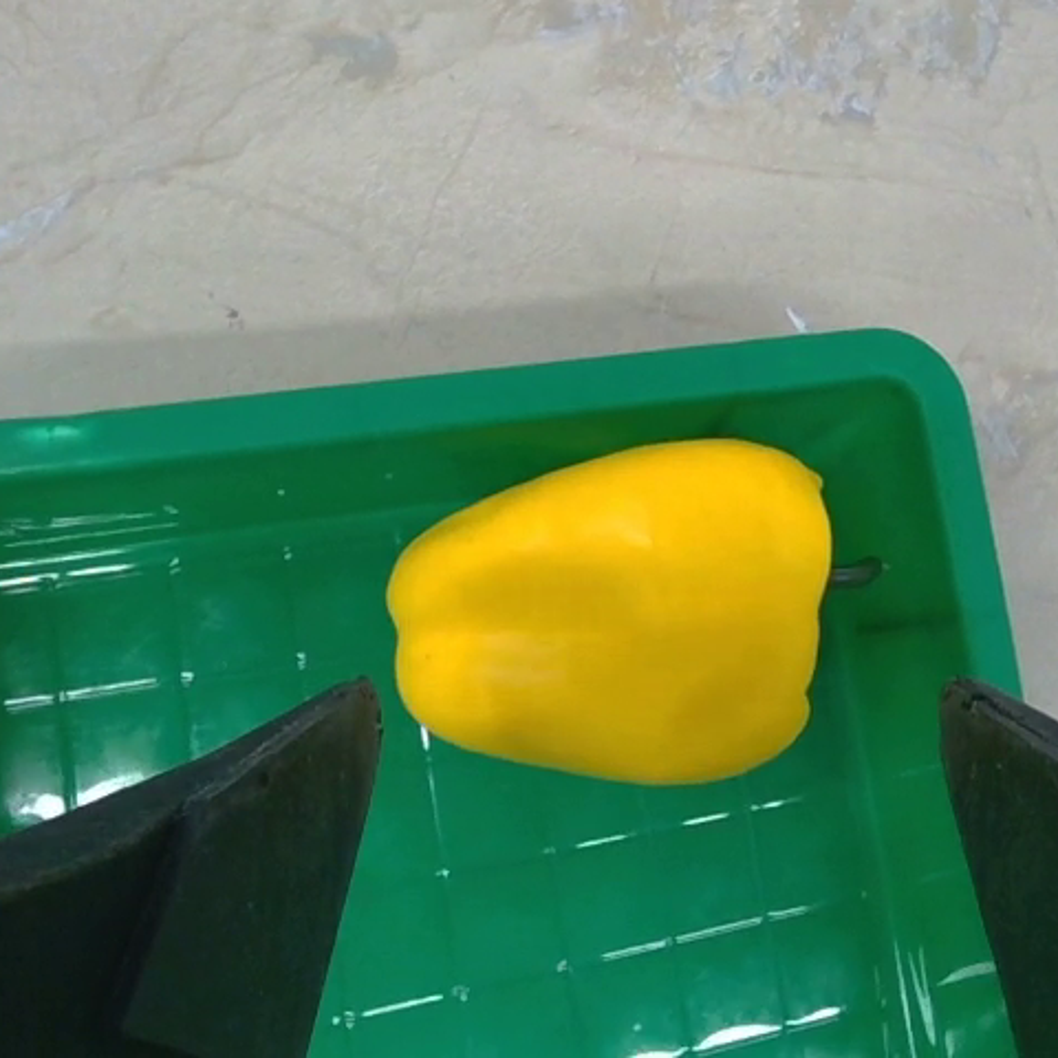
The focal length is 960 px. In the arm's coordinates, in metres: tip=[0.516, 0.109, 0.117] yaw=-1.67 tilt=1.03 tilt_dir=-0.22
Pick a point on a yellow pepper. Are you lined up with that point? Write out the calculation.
Yellow pepper: pixel (605, 600)
Where the gripper would land if it went straight down: (630, 716)
Error right in the image ≈ -0.006 m
Error up in the image ≈ 0.021 m
Image right, in the arm's axes = (cos(yaw), sin(yaw)) = (cos(-1.67), sin(-1.67)) = (-0.099, -0.995)
Image up, in the arm's axes = (-sin(yaw), cos(yaw)) = (0.995, -0.099)
Move = error right × image right + error up × image up = -0.006 × (-0.099, -0.995) + 0.021 × (0.995, -0.099) = (0.021, 0.004) m
Target = tip + move = (0.516, 0.109) + (0.021, 0.004) = (0.537, 0.113) m
Distance to move = √(0.021² + 0.004²) = 0.021 m
Lined up (within 0.02 m)? 0.021 ≥ 0.02, so no
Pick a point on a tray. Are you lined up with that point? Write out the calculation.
Tray: pixel (34, 600)
Where the gripper would land if it went straight down: (630, 716)
Error right in the image ≈ -0.128 m
Error up in the image ≈ 0.026 m
Image right, in the arm's axes = (cos(yaw), sin(yaw)) = (cos(-1.67), sin(-1.67)) = (-0.099, -0.995)
Image up, in the arm's axes = (-sin(yaw), cos(yaw)) = (0.995, -0.099)
Move = error right × image right + error up × image up = -0.128 × (-0.099, -0.995) + 0.026 × (0.995, -0.099) = (0.039, 0.125) m
Target = tip + move = (0.516, 0.109) + (0.039, 0.125) = (0.555, 0.234) m
Distance to move = √(0.039² + 0.125²) = 0.131 m
Lined up (within 0.02 m)? 0.131 ≥ 0.02, so no
